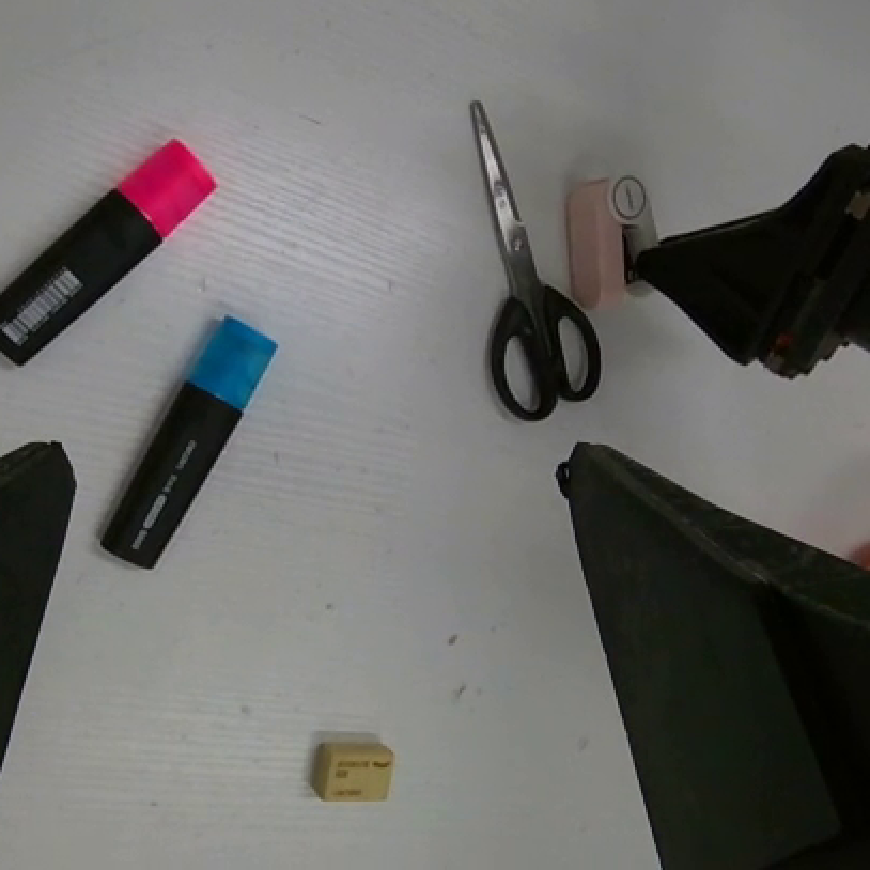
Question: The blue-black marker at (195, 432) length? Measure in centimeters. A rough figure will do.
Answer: roughly 10 centimeters

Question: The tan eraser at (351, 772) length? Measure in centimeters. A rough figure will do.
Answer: roughly 4 centimeters

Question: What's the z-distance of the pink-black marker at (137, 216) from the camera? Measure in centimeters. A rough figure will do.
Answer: roughly 32 centimeters

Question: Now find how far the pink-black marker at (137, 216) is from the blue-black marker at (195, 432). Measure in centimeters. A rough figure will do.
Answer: roughly 9 centimeters

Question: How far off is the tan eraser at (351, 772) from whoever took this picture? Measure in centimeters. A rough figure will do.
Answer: roughly 37 centimeters

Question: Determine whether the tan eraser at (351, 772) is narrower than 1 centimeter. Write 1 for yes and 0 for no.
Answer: 0

